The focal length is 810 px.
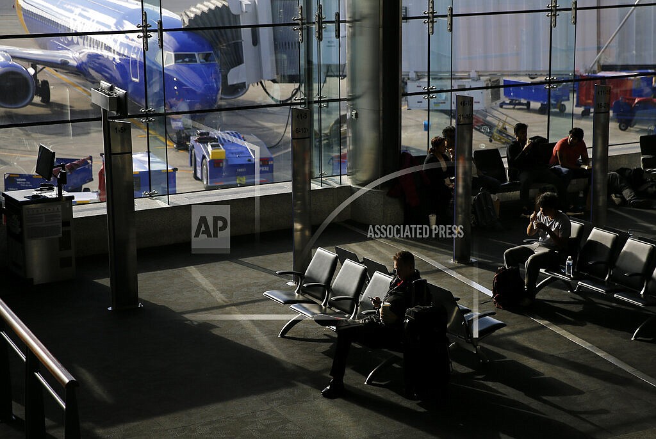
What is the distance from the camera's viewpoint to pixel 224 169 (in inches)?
511

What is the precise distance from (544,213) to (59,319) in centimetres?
556

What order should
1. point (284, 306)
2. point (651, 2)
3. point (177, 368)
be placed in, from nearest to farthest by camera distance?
point (177, 368), point (284, 306), point (651, 2)

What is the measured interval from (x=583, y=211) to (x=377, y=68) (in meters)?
4.23

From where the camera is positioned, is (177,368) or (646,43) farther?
(646,43)

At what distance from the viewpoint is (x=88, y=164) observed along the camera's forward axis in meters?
11.9

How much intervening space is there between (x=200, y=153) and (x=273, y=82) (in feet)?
5.44

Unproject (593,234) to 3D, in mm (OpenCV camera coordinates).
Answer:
(2948, 167, 8984)

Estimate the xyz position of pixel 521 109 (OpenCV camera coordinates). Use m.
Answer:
(4.17, -2.37, 17.42)

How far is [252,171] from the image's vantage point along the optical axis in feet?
43.2

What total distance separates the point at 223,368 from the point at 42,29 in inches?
244

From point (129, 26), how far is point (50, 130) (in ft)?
6.17

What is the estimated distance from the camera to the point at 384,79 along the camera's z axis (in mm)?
12531

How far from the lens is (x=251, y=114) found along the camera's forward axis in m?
12.9

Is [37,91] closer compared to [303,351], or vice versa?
[303,351]

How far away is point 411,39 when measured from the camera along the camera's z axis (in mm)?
13883

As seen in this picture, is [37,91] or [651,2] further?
[651,2]

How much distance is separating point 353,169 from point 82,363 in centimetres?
665

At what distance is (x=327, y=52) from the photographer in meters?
13.2

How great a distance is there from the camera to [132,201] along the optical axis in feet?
30.2

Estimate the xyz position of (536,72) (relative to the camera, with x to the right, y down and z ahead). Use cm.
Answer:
(423, -298, 1642)

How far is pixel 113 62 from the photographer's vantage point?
1180cm

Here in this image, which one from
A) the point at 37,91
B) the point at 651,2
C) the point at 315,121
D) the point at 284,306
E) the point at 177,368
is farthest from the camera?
the point at 651,2
